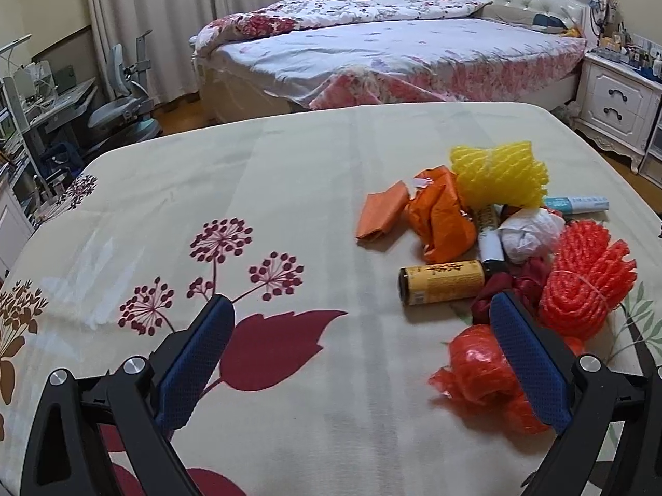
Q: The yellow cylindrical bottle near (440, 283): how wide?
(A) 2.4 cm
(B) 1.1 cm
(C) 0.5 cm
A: (A)
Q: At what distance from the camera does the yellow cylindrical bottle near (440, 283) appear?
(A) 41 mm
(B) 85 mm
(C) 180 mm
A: (C)
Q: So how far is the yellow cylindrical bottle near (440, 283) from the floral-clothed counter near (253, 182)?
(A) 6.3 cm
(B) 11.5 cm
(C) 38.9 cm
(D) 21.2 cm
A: (D)
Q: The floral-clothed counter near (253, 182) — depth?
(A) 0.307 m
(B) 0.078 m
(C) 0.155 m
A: (A)
